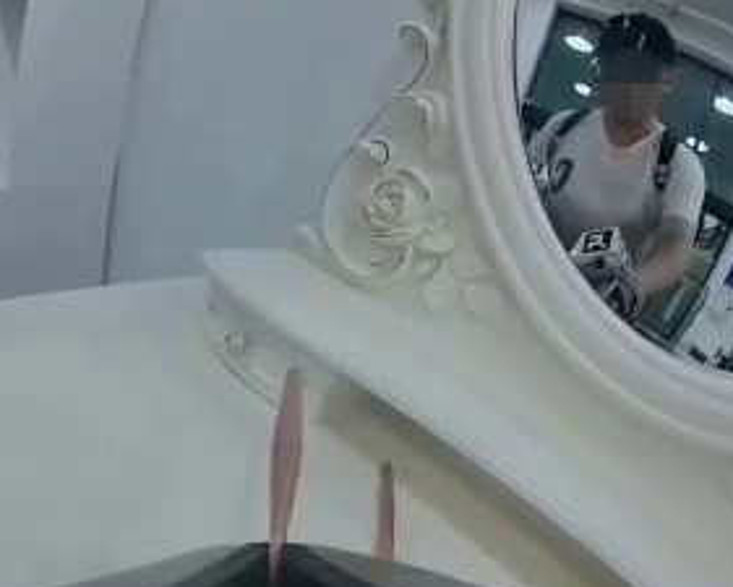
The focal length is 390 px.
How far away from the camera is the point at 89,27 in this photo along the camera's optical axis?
2.008 feet

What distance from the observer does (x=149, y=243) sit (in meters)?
0.746

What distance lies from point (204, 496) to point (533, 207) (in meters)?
0.335

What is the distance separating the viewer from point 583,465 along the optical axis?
0.274 metres

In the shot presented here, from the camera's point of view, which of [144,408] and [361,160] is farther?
[361,160]

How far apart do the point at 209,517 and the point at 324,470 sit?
0.105 m

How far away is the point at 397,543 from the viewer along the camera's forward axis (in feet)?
0.838

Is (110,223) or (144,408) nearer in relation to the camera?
(144,408)

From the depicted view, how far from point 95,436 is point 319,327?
7.60 inches

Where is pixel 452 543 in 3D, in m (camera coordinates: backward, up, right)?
(-0.275, -0.191, 0.075)

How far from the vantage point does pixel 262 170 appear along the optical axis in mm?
553

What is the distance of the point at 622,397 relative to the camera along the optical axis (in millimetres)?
292

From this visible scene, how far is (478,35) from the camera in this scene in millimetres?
323

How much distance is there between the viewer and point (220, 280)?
0.345 meters

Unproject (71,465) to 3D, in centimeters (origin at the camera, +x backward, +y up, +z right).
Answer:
(-19.5, -11.0, -19.0)

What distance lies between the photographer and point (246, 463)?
267 millimetres

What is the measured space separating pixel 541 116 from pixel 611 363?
0.213 metres

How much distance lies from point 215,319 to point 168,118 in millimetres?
533

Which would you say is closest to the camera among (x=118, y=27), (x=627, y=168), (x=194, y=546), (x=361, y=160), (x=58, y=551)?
(x=58, y=551)

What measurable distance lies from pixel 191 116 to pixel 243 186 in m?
0.208

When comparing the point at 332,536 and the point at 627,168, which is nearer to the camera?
the point at 332,536

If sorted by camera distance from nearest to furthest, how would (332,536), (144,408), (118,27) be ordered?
(332,536), (144,408), (118,27)

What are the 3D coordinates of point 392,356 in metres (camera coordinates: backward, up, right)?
(-0.317, -0.050, 0.022)
